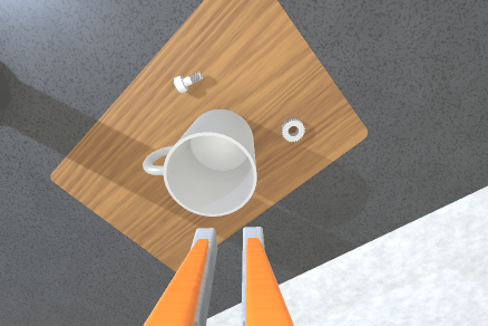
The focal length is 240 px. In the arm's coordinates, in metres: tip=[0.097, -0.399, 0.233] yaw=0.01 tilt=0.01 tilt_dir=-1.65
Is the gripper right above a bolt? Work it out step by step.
Bolt: at (186, 82)
Going straight down, the gripper lands at: (240, 125)
Error right in the picture ≈ -0.062 m
Error up in the picture ≈ 0.058 m
Picture right, in the arm's axes = (cos(yaw), sin(yaw)) = (cos(0.01), sin(0.01)) = (1.000, 0.010)
Picture up, in the arm's axes = (-sin(yaw), cos(yaw)) = (-0.010, 1.000)
Move = error right × picture right + error up × picture up = -0.062 × (1.000, 0.010) + 0.058 × (-0.010, 1.000) = (-0.063, 0.057) m
New position = tip + move = (0.097, -0.399) + (-0.063, 0.057) = (0.034, -0.342) m
Length of the move = √((-0.063)² + 0.057²) = 0.085 m
Lined up (within 0.02 m)? 0.085 ≥ 0.02, so no
